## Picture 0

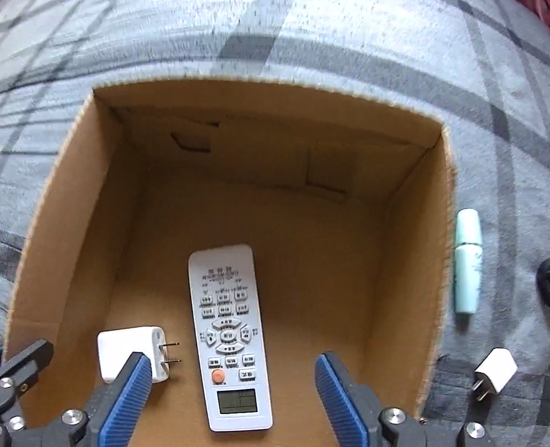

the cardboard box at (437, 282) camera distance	0.117 m
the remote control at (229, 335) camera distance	0.187 m
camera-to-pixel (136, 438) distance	0.179 m
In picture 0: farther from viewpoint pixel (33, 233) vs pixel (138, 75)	pixel (138, 75)
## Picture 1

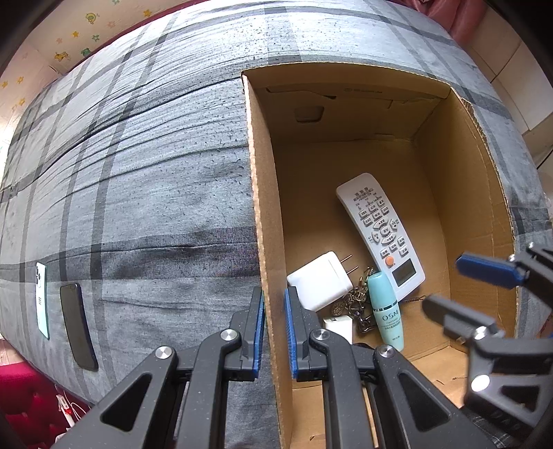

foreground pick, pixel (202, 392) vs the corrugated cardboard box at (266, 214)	pixel (202, 392)
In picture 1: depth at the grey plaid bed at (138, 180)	0.250 m
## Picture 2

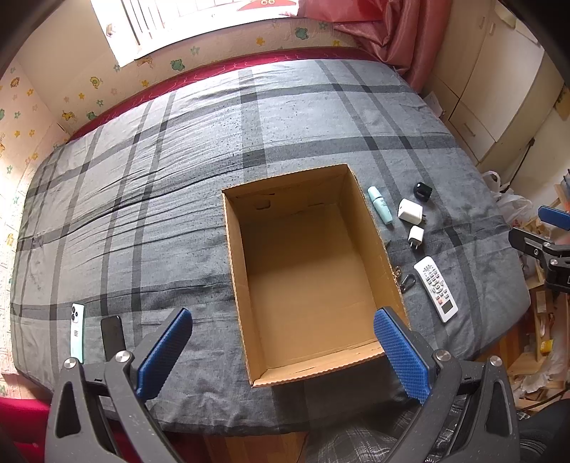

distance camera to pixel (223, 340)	0.352 m
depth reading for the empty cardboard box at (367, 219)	0.315 m
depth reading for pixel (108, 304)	0.389 m
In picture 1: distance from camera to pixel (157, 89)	0.286 m
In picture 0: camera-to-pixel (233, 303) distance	0.194 m
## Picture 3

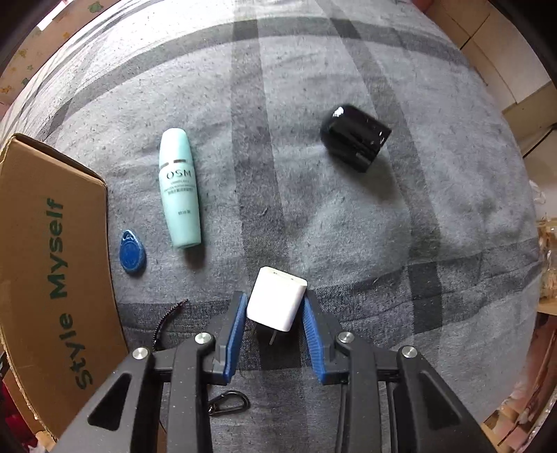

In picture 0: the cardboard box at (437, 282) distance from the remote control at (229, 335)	0.135 m
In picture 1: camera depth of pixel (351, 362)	0.062 m
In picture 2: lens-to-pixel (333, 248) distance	0.402 m
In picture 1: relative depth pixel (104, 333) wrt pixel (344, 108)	0.037 m
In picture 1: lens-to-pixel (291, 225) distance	0.216 m
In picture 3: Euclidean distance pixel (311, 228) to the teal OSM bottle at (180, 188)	0.087 m
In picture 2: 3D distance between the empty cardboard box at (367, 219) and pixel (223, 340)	0.313 m
